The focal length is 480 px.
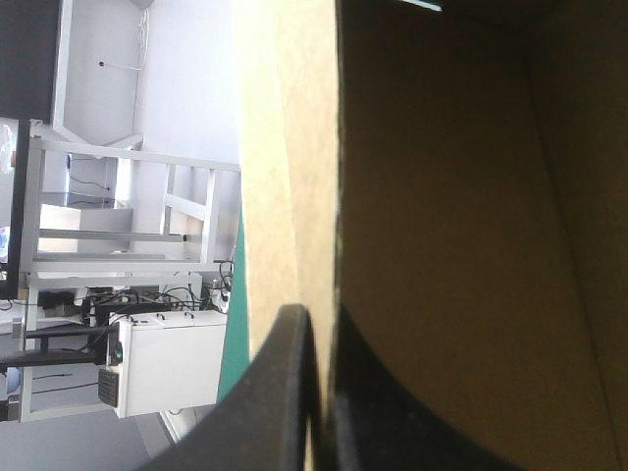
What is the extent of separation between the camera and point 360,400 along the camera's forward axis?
75 mm

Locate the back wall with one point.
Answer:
[442, 216]

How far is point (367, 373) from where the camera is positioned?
0.08m

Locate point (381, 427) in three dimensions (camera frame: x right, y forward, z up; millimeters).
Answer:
(10, 68, -30)

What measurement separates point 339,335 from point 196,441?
0.04 m

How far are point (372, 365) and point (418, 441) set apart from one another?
23 mm

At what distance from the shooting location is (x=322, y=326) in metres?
0.10

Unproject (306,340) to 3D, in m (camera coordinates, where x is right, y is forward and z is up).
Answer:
(-0.001, 0.099, -0.026)

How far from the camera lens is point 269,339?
0.10 m

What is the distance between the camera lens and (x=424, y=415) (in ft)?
0.23

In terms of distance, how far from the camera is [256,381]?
3.24 inches

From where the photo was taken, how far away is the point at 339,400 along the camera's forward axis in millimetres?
76

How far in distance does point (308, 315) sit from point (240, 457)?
0.05 meters

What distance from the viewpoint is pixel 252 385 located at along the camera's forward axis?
0.267 feet

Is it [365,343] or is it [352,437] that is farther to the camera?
[365,343]

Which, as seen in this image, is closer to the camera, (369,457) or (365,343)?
(369,457)

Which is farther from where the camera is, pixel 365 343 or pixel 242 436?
pixel 365 343
